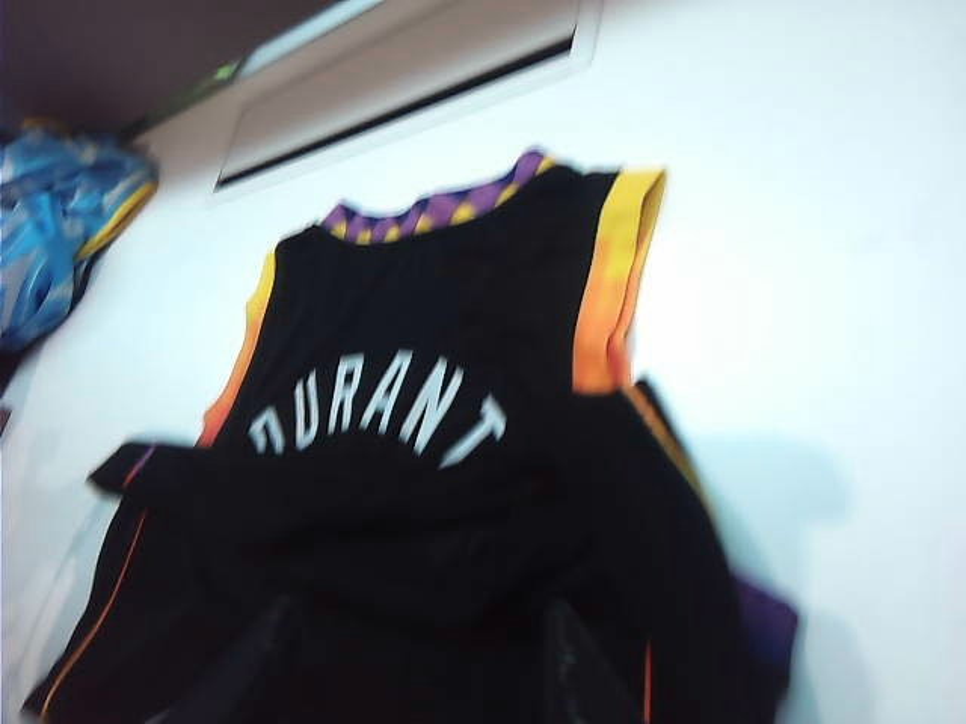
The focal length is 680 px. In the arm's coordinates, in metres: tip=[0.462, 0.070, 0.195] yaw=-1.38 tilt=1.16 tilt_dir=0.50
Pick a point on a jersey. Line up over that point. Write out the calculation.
Jersey: at (438, 453)
Going straight down, the gripper lands at: (757, 699)
Gap right in the image ≈ -0.132 m
Gap up in the image ≈ 0.107 m
Image right, in the arm's axes = (cos(yaw), sin(yaw)) = (cos(-1.38), sin(-1.38)) = (0.190, -0.982)
Image up, in the arm's axes = (-sin(yaw), cos(yaw)) = (0.982, 0.190)
Move = gap right · image right + gap up · image up = -0.132 · (0.190, -0.982) + 0.107 · (0.982, 0.190) = (0.080, 0.150) m
New position = tip + move = (0.462, 0.070) + (0.080, 0.150) = (0.542, 0.220) m
Length of the move = √(0.080² + 0.150²) = 0.170 m
Already lined up (within 0.02 m)? 0.170 ≥ 0.02, so no
